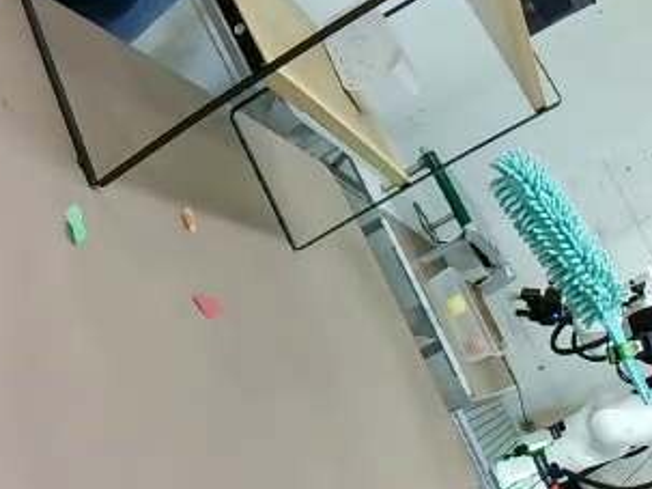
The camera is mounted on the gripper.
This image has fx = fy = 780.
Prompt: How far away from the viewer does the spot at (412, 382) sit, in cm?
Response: approx. 112 cm

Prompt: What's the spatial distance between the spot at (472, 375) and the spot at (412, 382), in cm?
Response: approx. 115 cm

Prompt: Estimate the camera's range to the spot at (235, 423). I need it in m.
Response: approx. 0.57 m

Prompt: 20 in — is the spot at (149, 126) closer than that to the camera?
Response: no

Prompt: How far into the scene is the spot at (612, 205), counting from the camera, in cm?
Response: approx. 374 cm

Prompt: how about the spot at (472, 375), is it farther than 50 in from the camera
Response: yes

